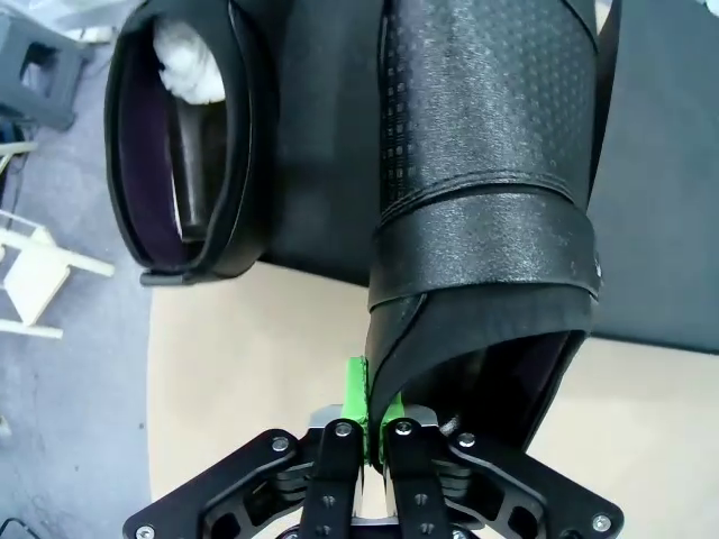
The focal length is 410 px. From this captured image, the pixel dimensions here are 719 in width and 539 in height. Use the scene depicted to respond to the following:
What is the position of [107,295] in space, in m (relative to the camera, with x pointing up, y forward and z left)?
(-0.080, 1.222, 0.871)

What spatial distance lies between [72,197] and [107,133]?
1409mm

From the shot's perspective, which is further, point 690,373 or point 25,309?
point 25,309

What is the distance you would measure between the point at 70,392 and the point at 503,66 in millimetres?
1750

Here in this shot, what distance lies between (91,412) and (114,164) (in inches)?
61.99

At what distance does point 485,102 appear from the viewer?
0.327 feet

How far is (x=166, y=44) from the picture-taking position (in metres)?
0.140

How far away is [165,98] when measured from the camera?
18.0 cm

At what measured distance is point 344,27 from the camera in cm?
19.7

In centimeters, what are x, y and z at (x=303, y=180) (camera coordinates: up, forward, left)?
(5.3, 22.8, 3.1)

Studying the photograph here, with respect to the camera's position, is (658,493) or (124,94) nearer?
(124,94)

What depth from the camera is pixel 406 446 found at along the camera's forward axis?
100 mm

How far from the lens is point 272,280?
31.0 centimetres

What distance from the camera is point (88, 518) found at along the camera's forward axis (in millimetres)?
1344

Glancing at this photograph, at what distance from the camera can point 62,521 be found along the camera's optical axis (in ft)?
4.472

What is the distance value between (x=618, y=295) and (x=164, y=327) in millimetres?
351

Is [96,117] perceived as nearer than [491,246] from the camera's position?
No

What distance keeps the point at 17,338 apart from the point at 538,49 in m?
1.930

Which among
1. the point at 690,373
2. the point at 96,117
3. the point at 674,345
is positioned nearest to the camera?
the point at 674,345

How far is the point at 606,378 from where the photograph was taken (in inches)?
12.12

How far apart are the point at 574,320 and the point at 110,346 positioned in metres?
1.499

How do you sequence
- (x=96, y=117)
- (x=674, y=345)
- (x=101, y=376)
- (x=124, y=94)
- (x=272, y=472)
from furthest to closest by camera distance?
(x=101, y=376)
(x=96, y=117)
(x=674, y=345)
(x=124, y=94)
(x=272, y=472)

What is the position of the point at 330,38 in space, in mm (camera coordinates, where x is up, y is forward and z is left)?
(130, 200, 15)
